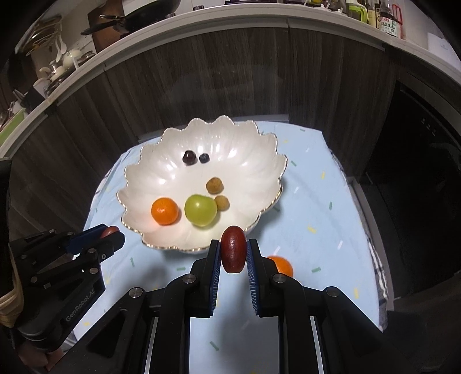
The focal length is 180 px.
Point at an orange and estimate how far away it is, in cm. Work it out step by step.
Position in the image: (164, 211)
Endpoints: (155, 200), (174, 222)
Size in pixels = √((174 − 155)² + (222 − 200)²) = 29 px
Actual size ≈ 4.6 cm
Distance = focal length × actual size ÷ size in pixels = 180 × 4.6 ÷ 29 = 28.6 cm
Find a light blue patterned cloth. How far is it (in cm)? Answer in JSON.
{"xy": [313, 227], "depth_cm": 24.8}
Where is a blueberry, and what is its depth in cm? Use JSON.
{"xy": [204, 157], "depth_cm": 35.4}
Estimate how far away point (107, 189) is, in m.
0.36
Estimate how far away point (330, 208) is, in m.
0.26
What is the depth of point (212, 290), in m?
0.07
